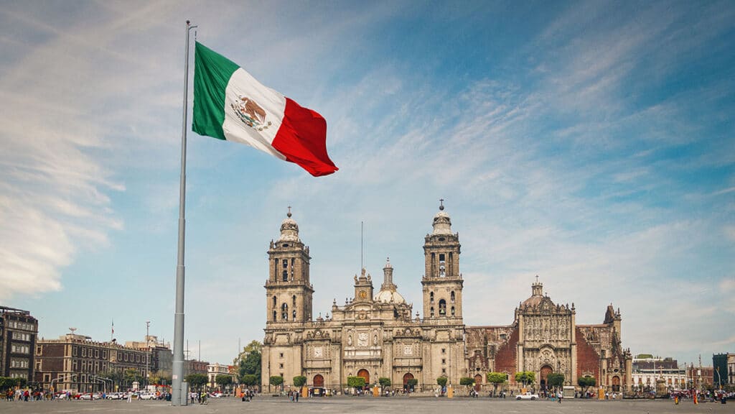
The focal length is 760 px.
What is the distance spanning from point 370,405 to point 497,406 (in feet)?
32.9

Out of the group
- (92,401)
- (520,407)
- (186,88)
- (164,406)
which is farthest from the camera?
(92,401)

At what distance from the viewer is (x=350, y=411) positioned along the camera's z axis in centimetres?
3981

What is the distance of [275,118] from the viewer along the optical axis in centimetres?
1809

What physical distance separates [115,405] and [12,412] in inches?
288

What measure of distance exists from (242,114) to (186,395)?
21.6 ft

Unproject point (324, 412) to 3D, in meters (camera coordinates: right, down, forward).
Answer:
(-2.16, 10.36, 38.56)

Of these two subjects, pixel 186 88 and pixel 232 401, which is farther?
pixel 232 401

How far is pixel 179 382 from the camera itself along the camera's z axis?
16891 mm

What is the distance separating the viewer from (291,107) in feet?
60.0

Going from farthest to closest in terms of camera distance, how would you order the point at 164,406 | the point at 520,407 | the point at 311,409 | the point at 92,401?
the point at 92,401, the point at 520,407, the point at 311,409, the point at 164,406

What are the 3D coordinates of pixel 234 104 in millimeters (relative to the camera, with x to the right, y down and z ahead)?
(-3119, -2396, 17875)

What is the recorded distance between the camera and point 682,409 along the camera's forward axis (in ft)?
167

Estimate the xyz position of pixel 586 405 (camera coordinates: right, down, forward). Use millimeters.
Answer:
(17242, 15549, 60000)

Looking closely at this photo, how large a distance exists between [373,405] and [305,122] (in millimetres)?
38027

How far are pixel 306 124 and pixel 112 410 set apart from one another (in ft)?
59.7

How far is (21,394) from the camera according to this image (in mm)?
76500

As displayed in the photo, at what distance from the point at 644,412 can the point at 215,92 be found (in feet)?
123

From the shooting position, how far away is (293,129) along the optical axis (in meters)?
18.3

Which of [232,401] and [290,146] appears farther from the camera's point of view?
[232,401]

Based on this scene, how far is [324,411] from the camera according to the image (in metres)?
39.5

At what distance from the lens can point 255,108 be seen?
1803cm

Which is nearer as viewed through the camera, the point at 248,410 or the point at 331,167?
the point at 331,167
